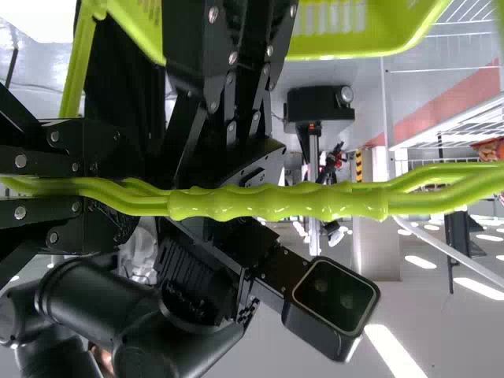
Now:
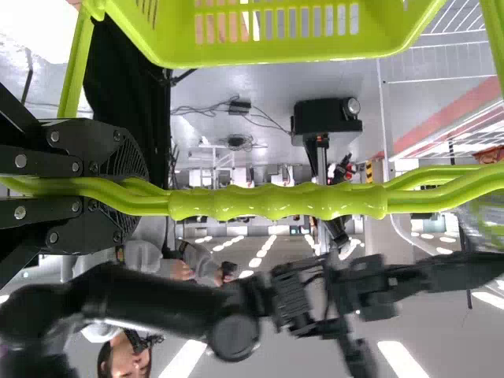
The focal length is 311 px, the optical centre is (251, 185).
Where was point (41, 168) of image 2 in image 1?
on the gripper
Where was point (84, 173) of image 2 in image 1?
on the gripper
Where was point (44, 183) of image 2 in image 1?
on the gripper
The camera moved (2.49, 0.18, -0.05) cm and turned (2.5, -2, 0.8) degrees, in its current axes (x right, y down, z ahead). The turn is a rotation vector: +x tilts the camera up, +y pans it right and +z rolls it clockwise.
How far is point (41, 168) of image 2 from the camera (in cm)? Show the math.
Same point in image 1: it moves with the camera, so can't triangulate
Estimated depth ≈ 13.1 cm
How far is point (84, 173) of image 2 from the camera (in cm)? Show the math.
Same point in image 1: it moves with the camera, so can't triangulate
Estimated depth ≈ 15.6 cm
